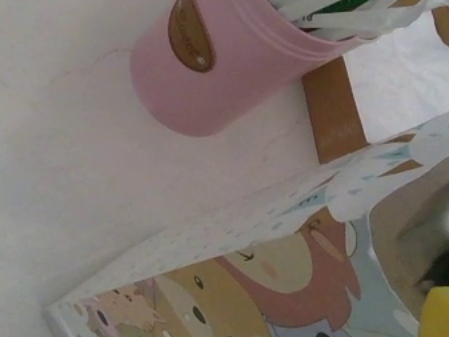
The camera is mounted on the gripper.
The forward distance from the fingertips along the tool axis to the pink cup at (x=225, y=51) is 25 centimeters.
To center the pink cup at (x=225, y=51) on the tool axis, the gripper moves 2 centimeters right and 3 centimeters down.
